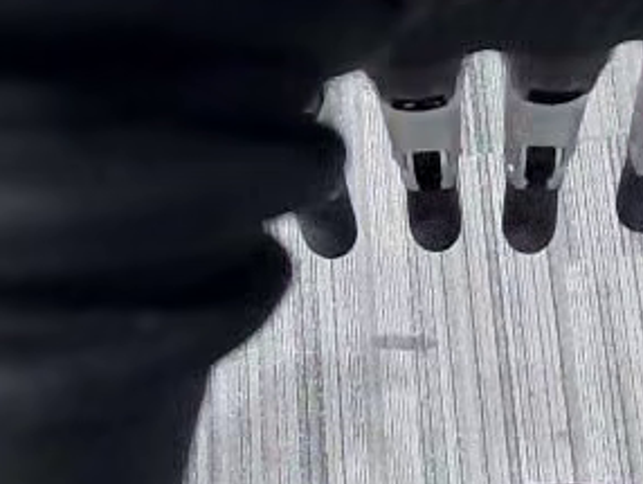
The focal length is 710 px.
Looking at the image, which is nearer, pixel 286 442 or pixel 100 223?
pixel 100 223

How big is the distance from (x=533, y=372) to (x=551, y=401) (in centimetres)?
2.8

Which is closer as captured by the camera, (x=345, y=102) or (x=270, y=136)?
(x=270, y=136)

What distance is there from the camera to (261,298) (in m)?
0.087

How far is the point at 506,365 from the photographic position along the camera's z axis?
57.2 cm

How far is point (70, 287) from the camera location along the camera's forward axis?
0.077 meters

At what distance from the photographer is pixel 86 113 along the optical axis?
7.1 centimetres

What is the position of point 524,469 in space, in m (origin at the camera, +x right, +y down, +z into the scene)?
(0.166, 0.186, 0.552)

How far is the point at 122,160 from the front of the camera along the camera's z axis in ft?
0.238

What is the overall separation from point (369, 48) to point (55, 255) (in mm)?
37

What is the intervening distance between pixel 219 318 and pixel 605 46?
6.7 cm

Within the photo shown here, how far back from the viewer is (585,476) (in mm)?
541

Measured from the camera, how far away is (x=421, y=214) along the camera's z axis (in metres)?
0.194

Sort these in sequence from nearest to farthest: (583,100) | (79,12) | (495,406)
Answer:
(79,12) → (583,100) → (495,406)

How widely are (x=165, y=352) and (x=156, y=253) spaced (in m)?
0.012

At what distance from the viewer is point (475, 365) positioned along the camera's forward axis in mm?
574

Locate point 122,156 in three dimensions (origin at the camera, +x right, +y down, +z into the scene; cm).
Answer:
(-1.9, -0.8, 7.3)

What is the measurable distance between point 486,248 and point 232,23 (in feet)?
1.802

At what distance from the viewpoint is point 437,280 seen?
590mm

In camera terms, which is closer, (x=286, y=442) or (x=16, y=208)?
(x=16, y=208)

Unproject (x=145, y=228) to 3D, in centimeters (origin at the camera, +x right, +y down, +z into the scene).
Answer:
(-1.8, -0.1, 7.6)

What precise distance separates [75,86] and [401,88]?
3.08 inches

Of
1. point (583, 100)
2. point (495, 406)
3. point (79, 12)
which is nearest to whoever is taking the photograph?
point (79, 12)
